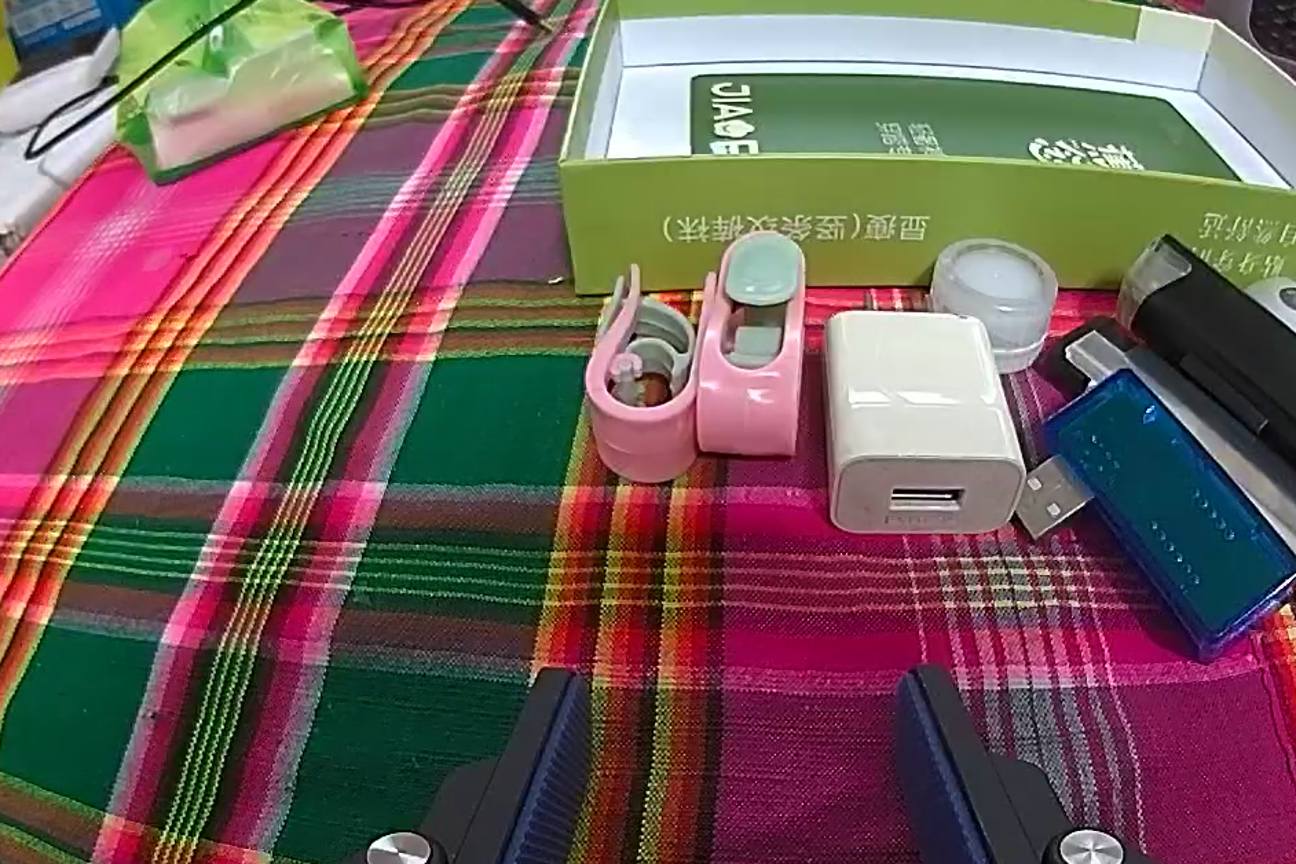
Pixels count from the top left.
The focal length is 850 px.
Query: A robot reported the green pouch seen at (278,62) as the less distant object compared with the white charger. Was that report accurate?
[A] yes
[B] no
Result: B
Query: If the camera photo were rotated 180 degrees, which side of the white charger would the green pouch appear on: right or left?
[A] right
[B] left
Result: A
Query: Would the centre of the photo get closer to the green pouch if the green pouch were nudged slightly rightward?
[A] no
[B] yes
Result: B
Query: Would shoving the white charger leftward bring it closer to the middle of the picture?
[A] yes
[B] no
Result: A
